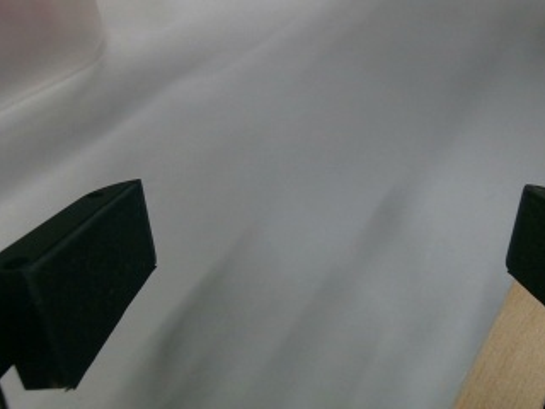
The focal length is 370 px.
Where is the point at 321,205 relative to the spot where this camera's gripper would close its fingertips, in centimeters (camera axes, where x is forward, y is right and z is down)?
(3.4, -0.1, -0.2)

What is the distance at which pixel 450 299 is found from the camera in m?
0.13

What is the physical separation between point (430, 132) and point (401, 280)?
0.08 metres

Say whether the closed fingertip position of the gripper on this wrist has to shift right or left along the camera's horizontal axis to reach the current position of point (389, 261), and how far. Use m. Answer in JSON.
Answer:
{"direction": "right", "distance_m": 0.023}

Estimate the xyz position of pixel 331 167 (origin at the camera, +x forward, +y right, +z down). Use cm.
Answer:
(15.4, 2.5, -1.5)

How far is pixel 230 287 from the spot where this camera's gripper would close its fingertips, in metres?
0.05

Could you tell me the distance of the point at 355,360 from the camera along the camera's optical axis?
116mm

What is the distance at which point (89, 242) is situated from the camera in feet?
0.21

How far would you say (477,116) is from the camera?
0.17 metres

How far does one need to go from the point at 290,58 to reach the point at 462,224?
115 mm

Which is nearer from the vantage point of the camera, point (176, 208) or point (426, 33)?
point (176, 208)

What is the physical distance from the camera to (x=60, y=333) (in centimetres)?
5.7

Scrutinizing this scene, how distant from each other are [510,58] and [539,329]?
0.496 feet

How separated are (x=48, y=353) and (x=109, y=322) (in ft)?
0.04

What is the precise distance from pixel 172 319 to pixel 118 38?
5.64 inches

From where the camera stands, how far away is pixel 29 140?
0.16 m

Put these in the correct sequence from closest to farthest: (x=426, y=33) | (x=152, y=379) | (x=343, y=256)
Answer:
1. (x=152, y=379)
2. (x=343, y=256)
3. (x=426, y=33)

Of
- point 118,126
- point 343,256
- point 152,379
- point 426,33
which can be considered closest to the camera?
point 152,379

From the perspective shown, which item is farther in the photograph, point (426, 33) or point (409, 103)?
point (426, 33)

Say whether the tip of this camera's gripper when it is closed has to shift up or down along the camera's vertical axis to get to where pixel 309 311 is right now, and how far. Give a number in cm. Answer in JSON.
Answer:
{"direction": "down", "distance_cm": 3.4}

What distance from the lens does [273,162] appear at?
15.4 cm

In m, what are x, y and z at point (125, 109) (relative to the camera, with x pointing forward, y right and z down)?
(0.166, -0.063, -0.041)

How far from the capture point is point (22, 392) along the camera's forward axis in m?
0.10

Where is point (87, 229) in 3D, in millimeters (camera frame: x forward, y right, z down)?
(64, -30, 4)

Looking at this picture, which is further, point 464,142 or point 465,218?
point 464,142

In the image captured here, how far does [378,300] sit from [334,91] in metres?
0.10

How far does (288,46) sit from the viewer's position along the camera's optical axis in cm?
19.2
